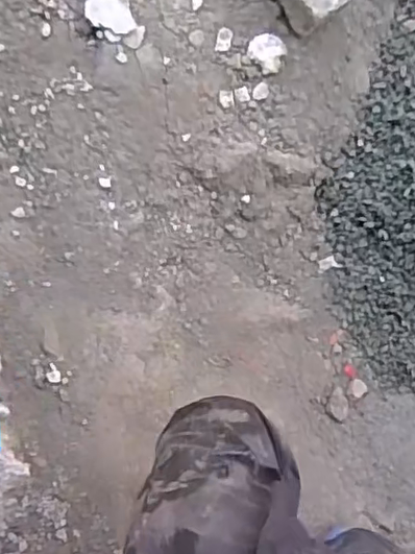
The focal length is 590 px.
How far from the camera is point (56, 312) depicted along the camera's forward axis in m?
1.322

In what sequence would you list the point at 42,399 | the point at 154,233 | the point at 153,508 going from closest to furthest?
the point at 153,508
the point at 42,399
the point at 154,233

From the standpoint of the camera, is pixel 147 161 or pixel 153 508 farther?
pixel 147 161

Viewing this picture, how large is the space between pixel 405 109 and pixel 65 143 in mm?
794

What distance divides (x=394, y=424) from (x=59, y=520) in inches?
31.23

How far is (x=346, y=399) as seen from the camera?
140.9 cm

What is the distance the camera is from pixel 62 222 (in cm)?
135.8

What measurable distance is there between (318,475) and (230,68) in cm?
96.9

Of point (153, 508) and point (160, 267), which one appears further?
point (160, 267)

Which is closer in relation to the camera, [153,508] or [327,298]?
[153,508]

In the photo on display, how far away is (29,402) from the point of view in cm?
125.7

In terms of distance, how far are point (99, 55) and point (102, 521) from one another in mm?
984

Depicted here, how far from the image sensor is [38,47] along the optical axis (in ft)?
4.449

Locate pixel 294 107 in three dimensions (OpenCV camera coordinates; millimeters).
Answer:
(211, -397, 1432)

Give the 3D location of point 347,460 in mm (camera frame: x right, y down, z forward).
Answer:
(340, 447, 1369)

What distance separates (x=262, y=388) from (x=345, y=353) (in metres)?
0.232

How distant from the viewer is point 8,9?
1348mm

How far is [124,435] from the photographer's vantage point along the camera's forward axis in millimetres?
1286

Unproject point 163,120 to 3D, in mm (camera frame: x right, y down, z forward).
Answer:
(-92, -341, 1367)

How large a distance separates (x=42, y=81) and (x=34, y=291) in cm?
44.9

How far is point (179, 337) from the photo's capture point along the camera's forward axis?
4.532 ft

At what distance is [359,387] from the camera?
141.5 cm

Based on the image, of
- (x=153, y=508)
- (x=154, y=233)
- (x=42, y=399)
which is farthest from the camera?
(x=154, y=233)
